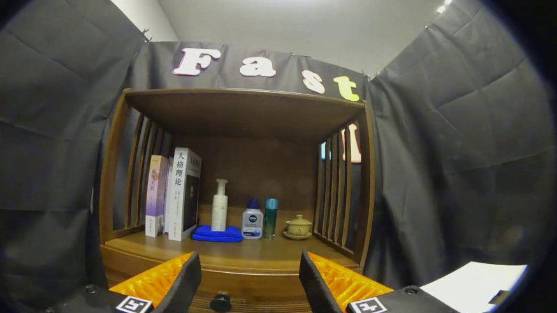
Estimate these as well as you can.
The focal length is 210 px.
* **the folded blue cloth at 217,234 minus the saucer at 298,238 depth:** -8.5 cm
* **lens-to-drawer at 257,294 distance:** 29.6 cm
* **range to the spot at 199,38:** 214.4 cm
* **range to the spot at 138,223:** 44.2 cm
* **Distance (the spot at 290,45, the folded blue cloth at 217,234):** 234.9 cm
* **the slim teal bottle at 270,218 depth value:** 59.1 cm
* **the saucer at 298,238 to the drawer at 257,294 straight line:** 29.7 cm
